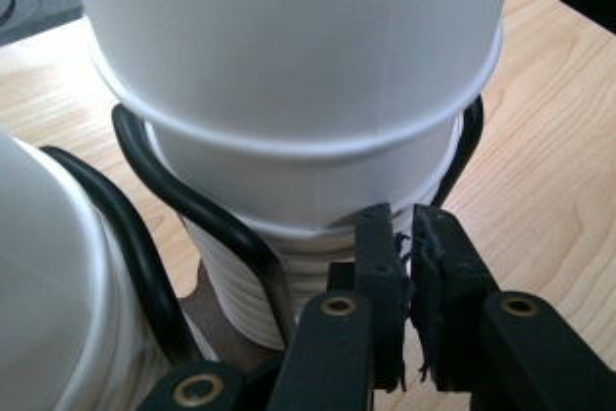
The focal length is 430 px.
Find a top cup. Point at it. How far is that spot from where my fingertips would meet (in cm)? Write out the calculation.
Where the fingertips would meet: at (396, 263), depth ≈ 11.4 cm
Top cup: at (300, 73), depth ≈ 7.0 cm
Ahead = object depth − fingertip depth = 7.0 − 11.4 = -4.4 cm
Right of the fingertips ≈ -1.9 cm
Down from the fingertips ≈ -3.4 cm
Distance = √(ahead² + right² + down²) = √((-4.4)² + (-1.9)² + (-3.4)²) = 5.9 cm
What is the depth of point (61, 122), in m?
0.262
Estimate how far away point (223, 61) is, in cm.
6.8
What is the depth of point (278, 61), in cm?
6.8
